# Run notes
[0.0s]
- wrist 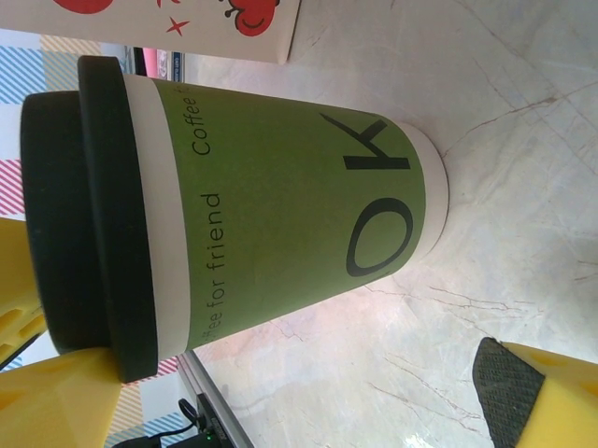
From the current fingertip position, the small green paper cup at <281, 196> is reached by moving 0.005 m left, 0.039 m up and 0.016 m forward.
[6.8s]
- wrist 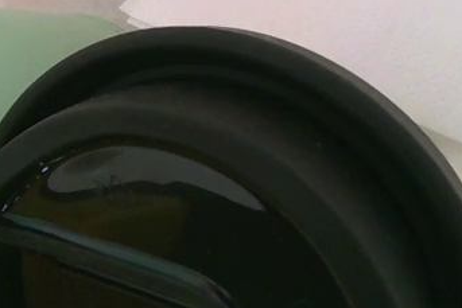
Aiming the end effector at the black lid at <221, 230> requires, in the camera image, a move up.
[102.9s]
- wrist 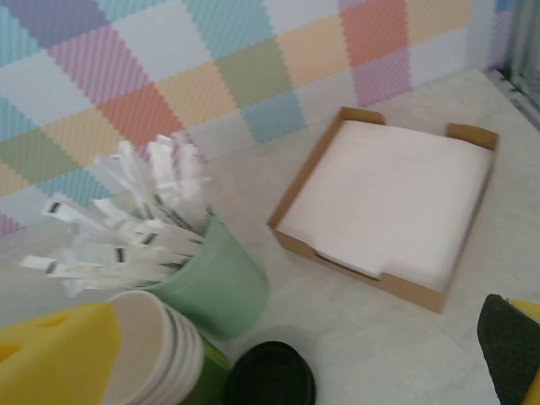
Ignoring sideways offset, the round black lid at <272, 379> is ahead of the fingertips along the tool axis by 0.169 m.
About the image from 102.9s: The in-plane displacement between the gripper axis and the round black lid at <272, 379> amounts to 0.024 m left and 0.261 m down.
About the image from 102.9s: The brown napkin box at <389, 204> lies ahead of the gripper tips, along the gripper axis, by 0.300 m.
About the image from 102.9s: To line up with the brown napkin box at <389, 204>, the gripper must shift right.
